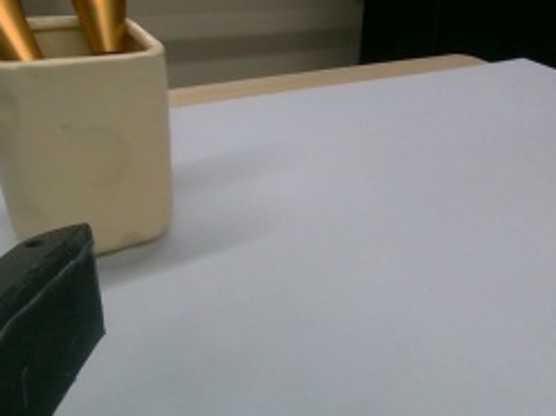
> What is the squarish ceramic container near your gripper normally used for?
It is normally used for holding upright items such as brushes, pens or utensils.
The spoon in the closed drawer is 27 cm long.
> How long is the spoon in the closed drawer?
The spoon in the closed drawer is 27 cm long.
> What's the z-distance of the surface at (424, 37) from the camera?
around 1536 millimeters
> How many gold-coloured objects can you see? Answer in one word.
Two
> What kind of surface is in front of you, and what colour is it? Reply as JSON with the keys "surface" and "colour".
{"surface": "tabletop", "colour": "white"}
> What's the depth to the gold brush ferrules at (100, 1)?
around 253 millimeters
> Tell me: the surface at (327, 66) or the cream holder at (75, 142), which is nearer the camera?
the cream holder at (75, 142)
